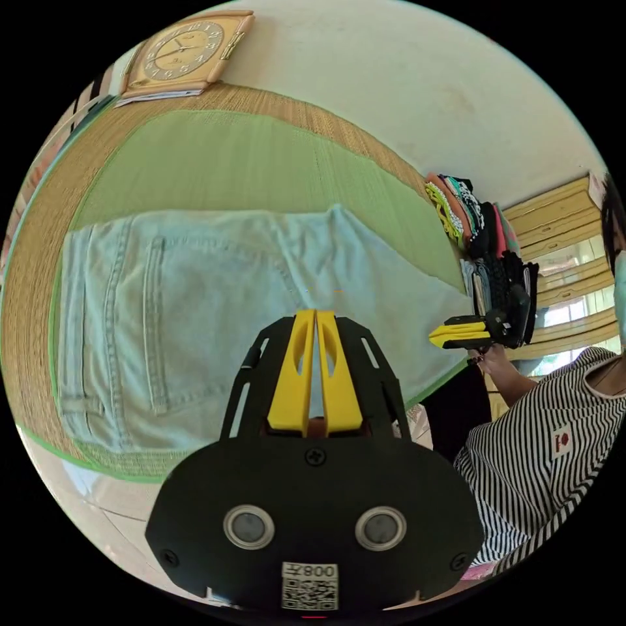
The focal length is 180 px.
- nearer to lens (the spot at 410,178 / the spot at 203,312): The spot at 203,312.
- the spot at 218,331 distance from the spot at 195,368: 5.0 centimetres.
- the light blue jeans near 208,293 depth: 19.0 centimetres.
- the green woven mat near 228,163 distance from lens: 25.8 centimetres.
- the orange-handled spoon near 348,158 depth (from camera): Not in this picture.
